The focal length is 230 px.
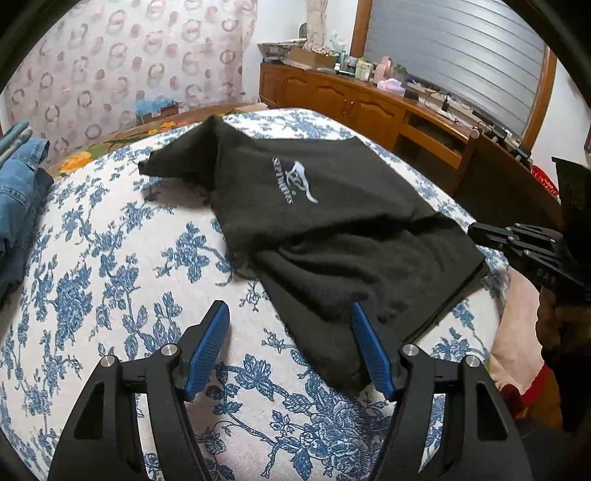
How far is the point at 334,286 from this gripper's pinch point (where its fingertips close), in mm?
32

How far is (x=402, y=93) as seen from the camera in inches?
41.88

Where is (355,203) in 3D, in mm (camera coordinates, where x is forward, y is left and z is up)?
(190, -56, 40)

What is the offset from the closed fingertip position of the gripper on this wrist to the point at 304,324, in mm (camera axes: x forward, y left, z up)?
(-2, -8, -9)

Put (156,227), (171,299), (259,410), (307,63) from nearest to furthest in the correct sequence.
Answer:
1. (259,410)
2. (171,299)
3. (156,227)
4. (307,63)

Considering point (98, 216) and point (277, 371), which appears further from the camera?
point (98, 216)

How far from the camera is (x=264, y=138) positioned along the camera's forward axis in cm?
27.4

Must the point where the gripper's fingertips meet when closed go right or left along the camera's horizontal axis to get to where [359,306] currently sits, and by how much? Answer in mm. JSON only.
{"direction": "right", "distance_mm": 35}

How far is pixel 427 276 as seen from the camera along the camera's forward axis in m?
0.159

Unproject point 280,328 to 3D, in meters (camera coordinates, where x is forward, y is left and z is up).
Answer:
(0.129, 0.006, -0.046)

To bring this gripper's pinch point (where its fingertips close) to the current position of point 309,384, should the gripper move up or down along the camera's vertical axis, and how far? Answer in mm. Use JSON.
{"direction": "down", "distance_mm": 38}

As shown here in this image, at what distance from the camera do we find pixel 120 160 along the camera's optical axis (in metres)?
0.234

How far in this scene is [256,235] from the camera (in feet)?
0.497

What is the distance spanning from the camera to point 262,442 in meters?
0.085

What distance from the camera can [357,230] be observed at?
0.576 ft

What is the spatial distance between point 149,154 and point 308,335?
290mm

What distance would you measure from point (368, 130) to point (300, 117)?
1083 millimetres

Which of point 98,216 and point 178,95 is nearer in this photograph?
point 98,216

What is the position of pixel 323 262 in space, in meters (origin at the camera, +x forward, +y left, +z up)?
(0.152, -0.022, -0.008)

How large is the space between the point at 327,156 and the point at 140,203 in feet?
0.705

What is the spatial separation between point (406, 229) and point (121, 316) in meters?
0.234

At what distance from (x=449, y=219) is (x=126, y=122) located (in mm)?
2060

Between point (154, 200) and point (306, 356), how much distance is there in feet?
0.618

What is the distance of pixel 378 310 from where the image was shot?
0.138 meters

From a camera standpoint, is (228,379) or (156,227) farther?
(156,227)

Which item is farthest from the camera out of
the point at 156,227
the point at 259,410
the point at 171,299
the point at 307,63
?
the point at 307,63

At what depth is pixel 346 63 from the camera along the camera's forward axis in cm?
133.5
